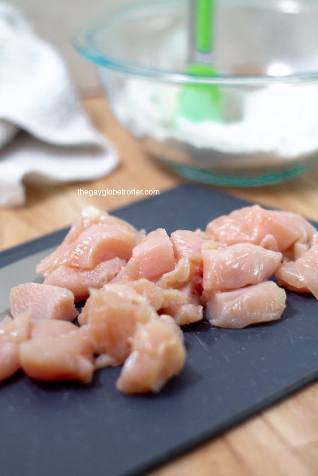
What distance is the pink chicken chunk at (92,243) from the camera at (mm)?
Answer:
332 mm
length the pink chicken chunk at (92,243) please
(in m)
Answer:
0.047 m
